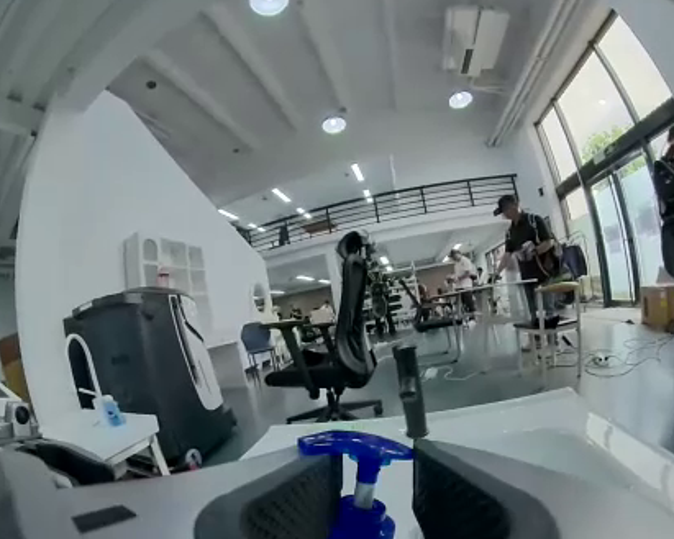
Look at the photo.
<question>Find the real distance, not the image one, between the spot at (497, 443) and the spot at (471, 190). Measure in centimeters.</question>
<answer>663.2</answer>
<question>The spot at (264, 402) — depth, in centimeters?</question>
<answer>213.6</answer>
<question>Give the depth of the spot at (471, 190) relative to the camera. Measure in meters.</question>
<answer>5.693</answer>
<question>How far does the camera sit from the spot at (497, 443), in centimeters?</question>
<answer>29.1</answer>
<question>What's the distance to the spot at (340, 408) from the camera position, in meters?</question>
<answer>1.272</answer>
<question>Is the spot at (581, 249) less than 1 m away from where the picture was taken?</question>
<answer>No.</answer>
